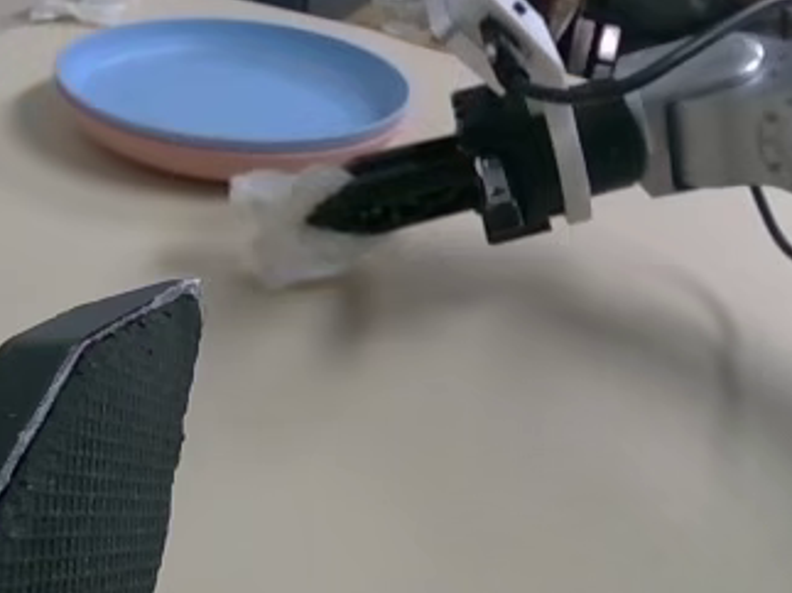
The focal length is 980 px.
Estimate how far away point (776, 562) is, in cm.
31.1
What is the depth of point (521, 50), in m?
0.373
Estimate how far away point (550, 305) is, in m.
0.434
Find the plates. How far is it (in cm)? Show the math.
Location: (234, 89)
Opposite edges: (64, 99), (408, 99)
Span in pixels = 408 - 64 = 344 px
Physical span ≈ 18.6 cm
Depth = focal length × physical span / span in pixels = 980 × 18.6 / 344 = 53.0 cm
